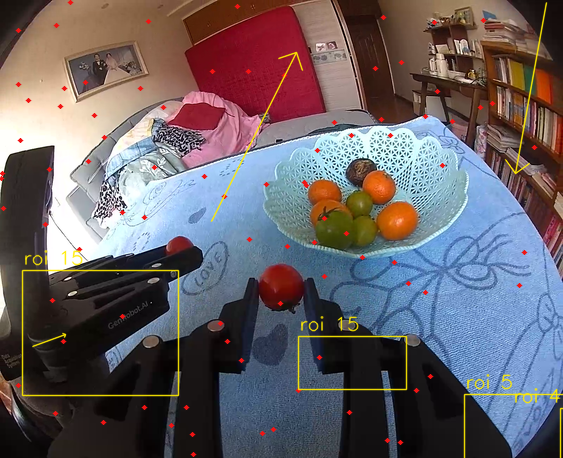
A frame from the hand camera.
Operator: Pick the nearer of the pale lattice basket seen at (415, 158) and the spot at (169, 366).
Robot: The spot at (169, 366)
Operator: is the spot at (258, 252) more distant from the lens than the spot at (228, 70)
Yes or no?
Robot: No
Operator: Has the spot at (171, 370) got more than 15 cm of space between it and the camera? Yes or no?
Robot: No
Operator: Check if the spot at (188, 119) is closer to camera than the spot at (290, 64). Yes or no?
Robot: Yes
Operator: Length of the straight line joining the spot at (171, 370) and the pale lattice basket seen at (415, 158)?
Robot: 30.2 cm
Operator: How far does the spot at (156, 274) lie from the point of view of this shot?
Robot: 11.3 cm
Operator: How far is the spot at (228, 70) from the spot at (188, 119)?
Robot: 168.9 cm
